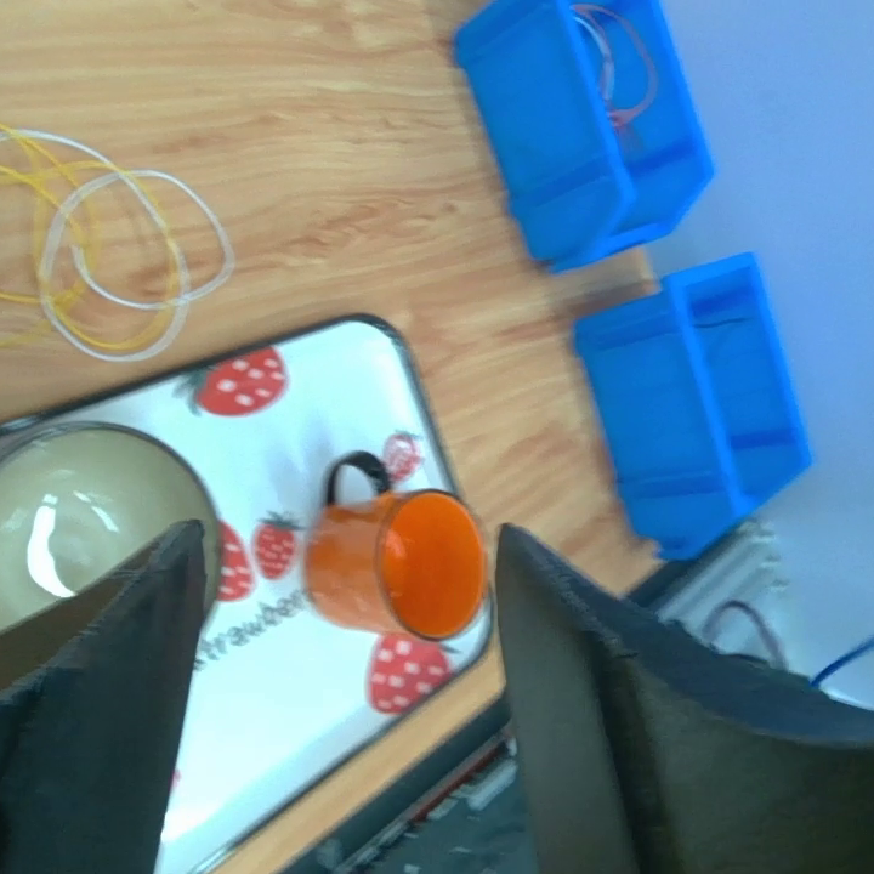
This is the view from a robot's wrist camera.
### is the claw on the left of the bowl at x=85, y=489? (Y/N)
N

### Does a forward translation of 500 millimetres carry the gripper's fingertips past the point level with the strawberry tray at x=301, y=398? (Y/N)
Y

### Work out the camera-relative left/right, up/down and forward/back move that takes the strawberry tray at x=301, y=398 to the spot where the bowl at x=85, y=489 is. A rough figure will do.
103 millimetres left; 54 millimetres down; 122 millimetres back

